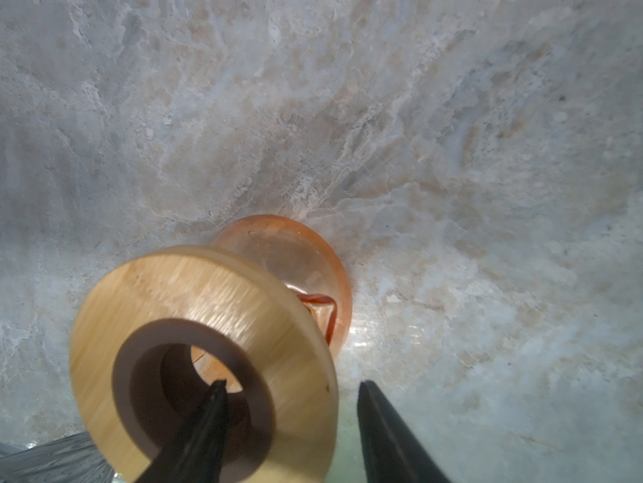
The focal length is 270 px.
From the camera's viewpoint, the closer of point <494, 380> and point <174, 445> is point <174, 445>.
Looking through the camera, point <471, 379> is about 181 millimeters away.
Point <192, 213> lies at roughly 181 millimeters from the camera.
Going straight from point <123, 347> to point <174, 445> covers 44 millimeters.
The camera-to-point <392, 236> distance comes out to 170 millimeters.
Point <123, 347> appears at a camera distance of 86 millimeters.
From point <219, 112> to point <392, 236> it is 132 millimeters.
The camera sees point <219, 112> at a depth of 167 millimeters.
